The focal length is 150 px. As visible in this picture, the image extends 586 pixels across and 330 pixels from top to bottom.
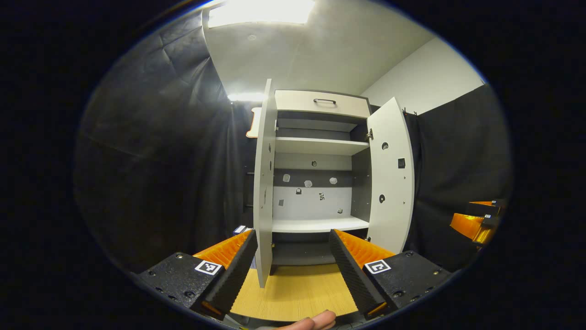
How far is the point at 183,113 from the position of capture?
52.0cm

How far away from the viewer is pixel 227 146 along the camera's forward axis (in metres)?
1.107

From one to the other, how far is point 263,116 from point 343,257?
0.437 m

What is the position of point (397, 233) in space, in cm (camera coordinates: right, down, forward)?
(37.9, 26.9, 38.2)

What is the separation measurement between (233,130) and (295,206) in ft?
2.812

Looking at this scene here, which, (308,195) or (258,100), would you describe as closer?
(308,195)

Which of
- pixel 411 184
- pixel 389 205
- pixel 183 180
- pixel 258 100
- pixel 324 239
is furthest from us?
pixel 258 100

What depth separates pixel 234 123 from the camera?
3.755 ft

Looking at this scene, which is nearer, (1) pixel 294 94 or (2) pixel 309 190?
(1) pixel 294 94

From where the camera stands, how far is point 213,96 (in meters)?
0.775

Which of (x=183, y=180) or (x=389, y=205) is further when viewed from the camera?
(x=183, y=180)

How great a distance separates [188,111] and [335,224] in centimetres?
99.6

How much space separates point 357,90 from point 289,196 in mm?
2001

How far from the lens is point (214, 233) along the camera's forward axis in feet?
2.782

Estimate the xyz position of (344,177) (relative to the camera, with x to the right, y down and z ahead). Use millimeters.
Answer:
(340, 70, 925)

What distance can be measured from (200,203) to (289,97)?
2.914ft

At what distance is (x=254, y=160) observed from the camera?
1.106 meters

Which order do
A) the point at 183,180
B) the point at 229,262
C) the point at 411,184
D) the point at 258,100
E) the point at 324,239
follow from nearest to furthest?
the point at 229,262 < the point at 411,184 < the point at 183,180 < the point at 324,239 < the point at 258,100

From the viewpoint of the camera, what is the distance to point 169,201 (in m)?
0.485

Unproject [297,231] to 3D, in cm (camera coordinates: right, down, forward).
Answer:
(1.8, 31.1, 57.5)

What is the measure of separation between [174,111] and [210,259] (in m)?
0.717

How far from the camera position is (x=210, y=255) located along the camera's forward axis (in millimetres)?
78

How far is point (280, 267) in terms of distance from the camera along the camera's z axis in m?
0.622
